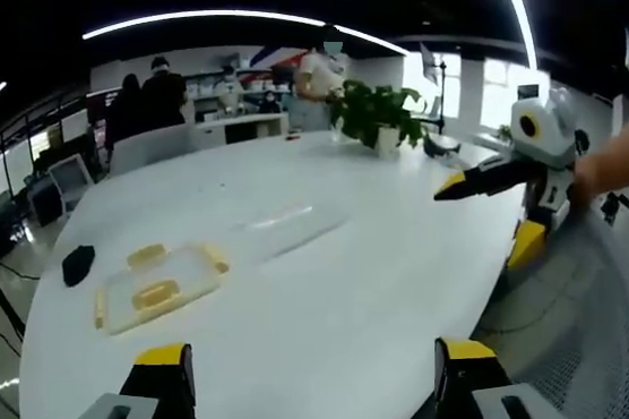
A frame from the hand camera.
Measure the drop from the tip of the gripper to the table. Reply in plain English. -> I'd estimate 9.1 centimeters.
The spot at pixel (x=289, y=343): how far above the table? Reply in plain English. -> It's 0.0 centimeters up.
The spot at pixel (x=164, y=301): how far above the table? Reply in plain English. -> It's 1.6 centimeters up.
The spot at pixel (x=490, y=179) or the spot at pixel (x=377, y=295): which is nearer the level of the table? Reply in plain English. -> It's the spot at pixel (x=377, y=295).
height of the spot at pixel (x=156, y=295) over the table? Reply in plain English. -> It's 2.7 centimeters up.
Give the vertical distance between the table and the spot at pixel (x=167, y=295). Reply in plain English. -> Its height is 2.1 centimeters.
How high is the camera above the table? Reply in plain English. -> It's 19.9 centimeters up.
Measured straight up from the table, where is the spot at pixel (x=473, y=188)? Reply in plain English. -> It's 12.0 centimeters up.
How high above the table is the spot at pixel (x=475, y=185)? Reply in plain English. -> It's 12.4 centimeters up.
